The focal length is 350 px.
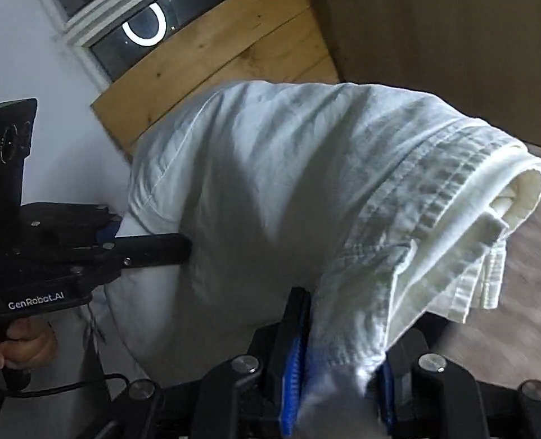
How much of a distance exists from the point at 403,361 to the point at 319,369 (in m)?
0.02

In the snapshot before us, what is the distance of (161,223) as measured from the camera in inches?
6.95

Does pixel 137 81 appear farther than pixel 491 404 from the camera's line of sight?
Yes

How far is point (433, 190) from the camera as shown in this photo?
82 mm

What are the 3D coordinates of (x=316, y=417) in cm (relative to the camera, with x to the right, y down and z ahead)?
(1.0, 5.3, 8.0)

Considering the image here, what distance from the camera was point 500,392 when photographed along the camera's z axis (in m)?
0.06

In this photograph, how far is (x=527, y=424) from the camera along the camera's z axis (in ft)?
0.15

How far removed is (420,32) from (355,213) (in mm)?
406

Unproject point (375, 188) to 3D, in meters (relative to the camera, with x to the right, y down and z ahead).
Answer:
(0.030, -0.009, 0.094)

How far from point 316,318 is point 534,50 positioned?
0.36 m

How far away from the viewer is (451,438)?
47mm

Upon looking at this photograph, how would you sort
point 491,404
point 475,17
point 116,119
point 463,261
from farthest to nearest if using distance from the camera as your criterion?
point 116,119 > point 475,17 > point 463,261 > point 491,404

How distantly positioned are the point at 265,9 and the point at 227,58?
110 millimetres

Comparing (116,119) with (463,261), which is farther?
(116,119)

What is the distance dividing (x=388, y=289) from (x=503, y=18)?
1.193 feet

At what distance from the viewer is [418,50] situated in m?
0.40

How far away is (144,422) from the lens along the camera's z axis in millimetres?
59

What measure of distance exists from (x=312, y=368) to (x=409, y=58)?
0.47 m

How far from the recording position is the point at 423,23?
1.179 feet

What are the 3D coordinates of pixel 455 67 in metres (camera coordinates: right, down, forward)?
(0.230, -0.197, 0.363)

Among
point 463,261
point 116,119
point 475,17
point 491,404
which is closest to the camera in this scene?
point 491,404

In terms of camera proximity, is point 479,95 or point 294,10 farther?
point 294,10

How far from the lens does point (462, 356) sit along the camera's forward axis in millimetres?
221
